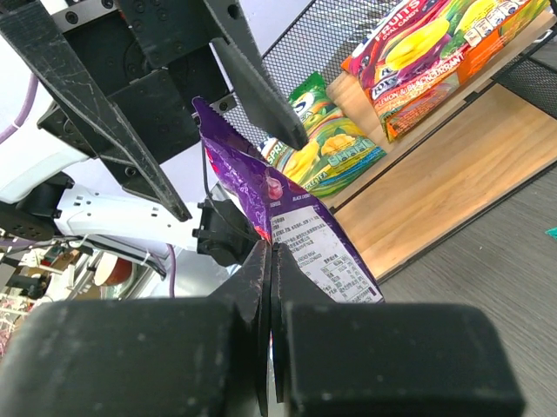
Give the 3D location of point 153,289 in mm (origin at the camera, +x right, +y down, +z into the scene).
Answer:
(-315, 204, 848)

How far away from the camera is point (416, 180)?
43.7 cm

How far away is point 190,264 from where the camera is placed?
30.28 inches

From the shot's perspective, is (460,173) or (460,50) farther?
(460,173)

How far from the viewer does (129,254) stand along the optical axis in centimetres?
79.9

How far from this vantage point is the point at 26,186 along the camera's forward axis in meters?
0.404

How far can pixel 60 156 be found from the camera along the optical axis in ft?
1.155

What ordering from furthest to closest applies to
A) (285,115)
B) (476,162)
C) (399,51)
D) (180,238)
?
1. (180,238)
2. (476,162)
3. (399,51)
4. (285,115)

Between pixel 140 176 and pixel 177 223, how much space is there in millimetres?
308

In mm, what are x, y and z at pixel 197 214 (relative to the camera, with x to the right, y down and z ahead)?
(-123, 9, 512)

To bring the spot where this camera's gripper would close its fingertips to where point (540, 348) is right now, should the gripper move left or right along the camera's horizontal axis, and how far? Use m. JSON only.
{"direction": "right", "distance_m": 0.027}

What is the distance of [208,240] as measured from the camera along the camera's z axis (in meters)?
0.497

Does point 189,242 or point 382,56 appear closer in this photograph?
point 382,56

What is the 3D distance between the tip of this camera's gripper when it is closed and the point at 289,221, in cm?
1.4

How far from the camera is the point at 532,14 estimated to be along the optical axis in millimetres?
219

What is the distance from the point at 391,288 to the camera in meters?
0.416

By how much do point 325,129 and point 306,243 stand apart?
0.640 ft

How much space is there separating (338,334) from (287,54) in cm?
37.8

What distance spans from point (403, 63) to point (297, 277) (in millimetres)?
243

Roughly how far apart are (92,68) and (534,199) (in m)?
0.405

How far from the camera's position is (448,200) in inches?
15.58

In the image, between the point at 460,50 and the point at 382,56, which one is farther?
the point at 382,56

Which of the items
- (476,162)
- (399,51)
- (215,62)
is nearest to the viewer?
(215,62)

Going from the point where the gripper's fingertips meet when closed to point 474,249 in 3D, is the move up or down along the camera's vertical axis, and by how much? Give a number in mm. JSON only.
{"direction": "down", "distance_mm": 28}

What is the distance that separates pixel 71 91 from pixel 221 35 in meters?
0.077

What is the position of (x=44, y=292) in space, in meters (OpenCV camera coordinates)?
(-0.883, 0.317, 1.266)

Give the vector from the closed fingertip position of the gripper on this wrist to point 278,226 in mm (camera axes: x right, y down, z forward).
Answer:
(2, -10, -5)
